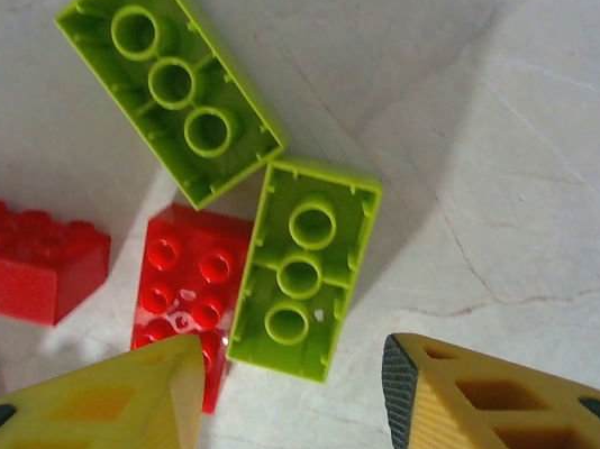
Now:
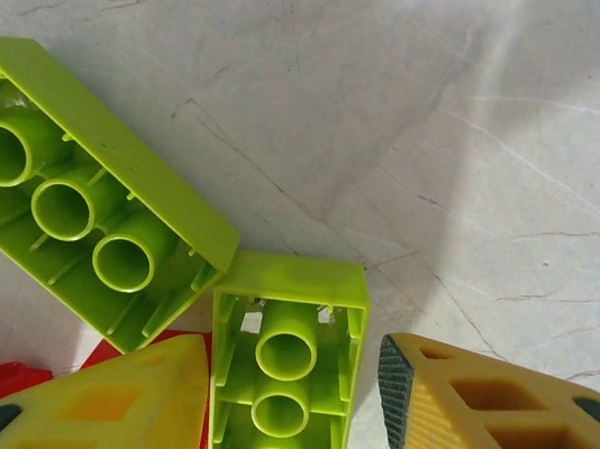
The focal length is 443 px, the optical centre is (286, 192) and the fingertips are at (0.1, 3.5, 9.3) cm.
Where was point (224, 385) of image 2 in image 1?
[261, 246]
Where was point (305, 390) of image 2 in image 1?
[320, 263]
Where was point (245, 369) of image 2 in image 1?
[276, 243]
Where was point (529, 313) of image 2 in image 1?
[504, 239]
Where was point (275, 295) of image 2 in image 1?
[313, 174]
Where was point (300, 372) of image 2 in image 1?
[321, 241]
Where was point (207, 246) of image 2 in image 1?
[273, 127]
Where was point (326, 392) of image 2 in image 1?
[336, 271]
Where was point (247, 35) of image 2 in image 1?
out of view
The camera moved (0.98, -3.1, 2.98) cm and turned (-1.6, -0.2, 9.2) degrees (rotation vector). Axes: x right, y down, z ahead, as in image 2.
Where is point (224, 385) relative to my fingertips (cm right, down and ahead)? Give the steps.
Match in image 1: (261, 246)
Lens distortion: small
Without the rotation = (261, 246) rotated by (1.6, 0.2, -9.2) degrees = (271, 237)
Parallax in y = 237 − 385 = -148 px
Pixels from centre = 237 − 192 = 45 px
Depth = (focal length × move down − pixels from centre × move ahead) ÷ parallax = (443 × (-3.1) − 45 × 2.98) ÷ (-148) = (-1373.3 − 134.1) ÷ (-148) = -1507.4 ÷ (-148) = 10.2 cm
Right of the camera = (x − centre x) × depth ÷ focal length = (224 − 286) × 10.2 ÷ 443 = -1.4 cm
Down from the camera = (y − centre y) × depth ÷ focal length = (385 − 192) × 10.2 ÷ 443 = 4.4 cm
From the fingertips = (right, down, depth) − fingertips = (-1.4, 4.4, 10.2) − (0.1, 3.5, 9.3) = (-1.5, 0.9, 0.9) cm
Between the fingers? maybe
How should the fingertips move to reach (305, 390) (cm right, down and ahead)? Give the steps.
Match in image 1: (320, 263)
Lens distortion: small
Without the rotation = (320, 263) rotated by (1.6, 0.2, -9.2) degrees = (331, 244)
Parallax in y = 244 − 390 = -146 px
Pixels from centre = 244 − 192 = 52 px
Depth = (focal length × move down − pixels from centre × move ahead) ÷ parallax = (443 × (-3.1) − 52 × 2.98) ÷ (-146) = (-1373.3 − 154.96) ÷ (-146) = -1528.26 ÷ (-146) = 10.5 cm
Right of the camera = (x − centre x) × depth ÷ focal length = (305 − 286) × 10.5 ÷ 443 = 0.5 cm
Down from the camera = (y − centre y) × depth ÷ focal length = (390 − 192) × 10.5 ÷ 443 = 4.7 cm
From the fingertips = (right, down, depth) − fingertips = (0.5, 4.7, 10.5) − (0.1, 3.5, 9.3) = (0.4, 1.2, 1.2) cm
Between the fingers? maybe
